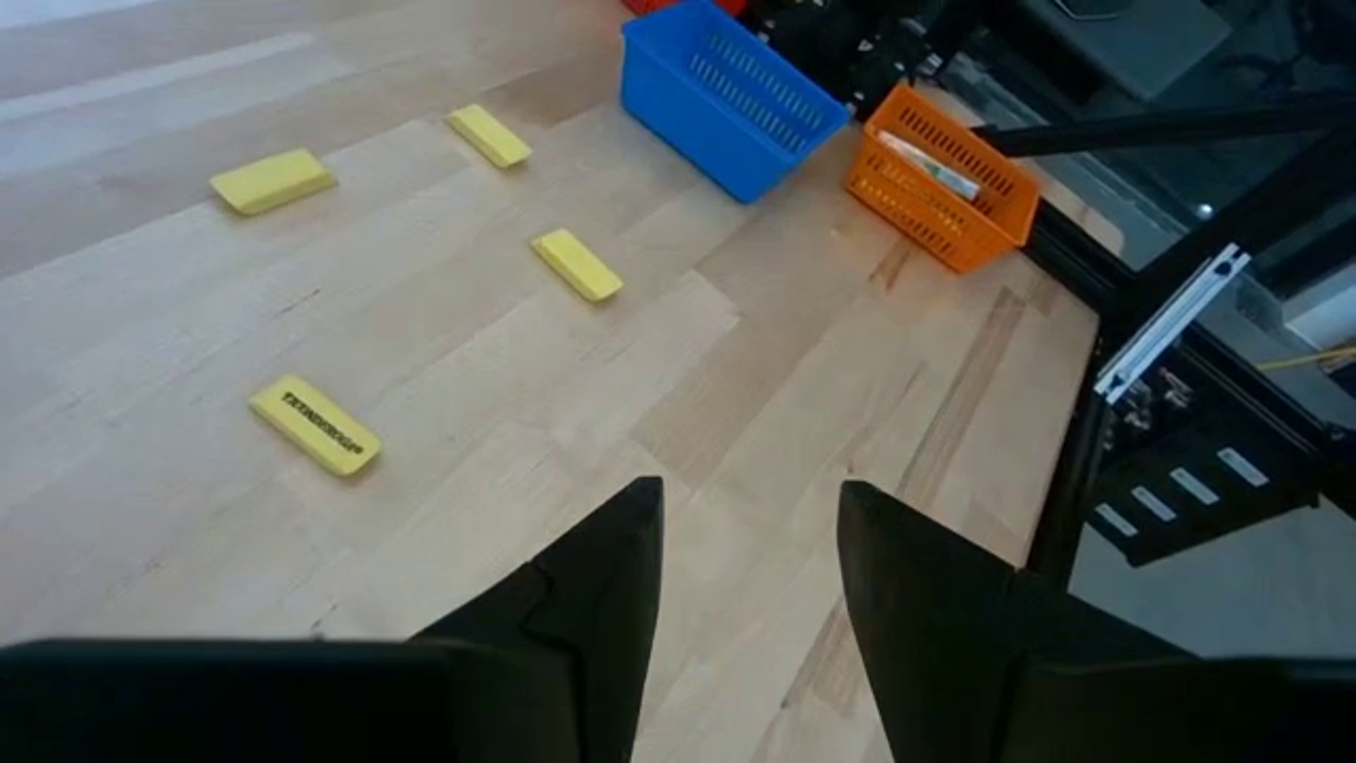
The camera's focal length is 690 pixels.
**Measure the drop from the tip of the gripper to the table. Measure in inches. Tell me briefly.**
The tips are 8.6 in up.

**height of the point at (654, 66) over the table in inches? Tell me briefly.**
Its height is 2.0 in.

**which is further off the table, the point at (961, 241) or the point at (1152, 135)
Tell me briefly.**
It's the point at (1152, 135).

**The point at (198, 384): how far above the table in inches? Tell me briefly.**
It's 0.0 in up.

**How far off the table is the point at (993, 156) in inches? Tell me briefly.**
It's 2.2 in up.

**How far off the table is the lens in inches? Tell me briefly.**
It's 12.2 in up.

